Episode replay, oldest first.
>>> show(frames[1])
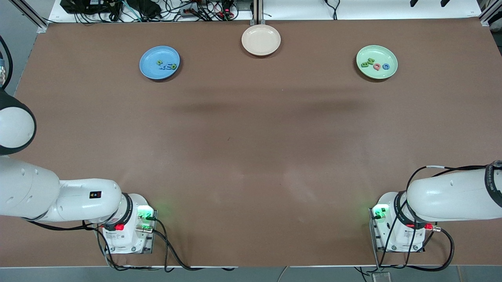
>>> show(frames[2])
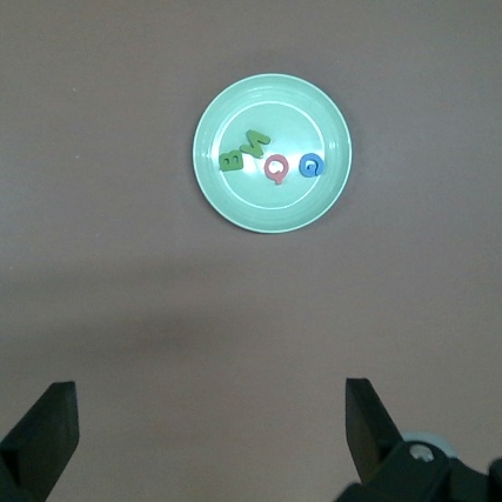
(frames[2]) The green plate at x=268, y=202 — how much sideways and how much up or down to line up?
Right by 5.0 cm, up by 3.5 cm.
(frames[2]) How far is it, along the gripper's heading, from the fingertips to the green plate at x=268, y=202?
43.1 cm.
